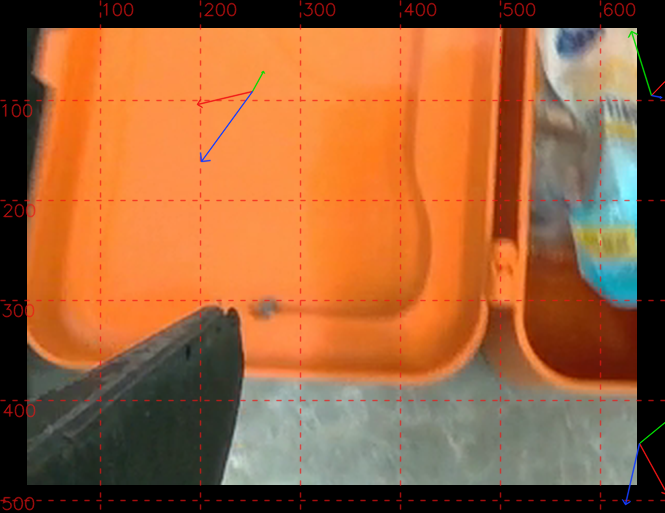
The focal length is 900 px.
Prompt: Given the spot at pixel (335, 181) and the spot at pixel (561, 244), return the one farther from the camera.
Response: the spot at pixel (561, 244)

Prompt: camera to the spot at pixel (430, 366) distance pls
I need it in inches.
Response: 11.5 inches

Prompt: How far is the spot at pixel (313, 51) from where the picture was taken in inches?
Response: 13.4 inches

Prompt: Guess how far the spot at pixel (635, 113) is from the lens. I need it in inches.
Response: 13.9 inches

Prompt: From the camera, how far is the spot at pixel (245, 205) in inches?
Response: 13.3 inches

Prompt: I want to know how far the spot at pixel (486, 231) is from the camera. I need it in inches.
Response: 11.4 inches

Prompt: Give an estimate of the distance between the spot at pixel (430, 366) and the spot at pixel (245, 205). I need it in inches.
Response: 3.8 inches

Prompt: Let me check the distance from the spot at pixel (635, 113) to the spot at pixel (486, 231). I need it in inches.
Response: 4.3 inches

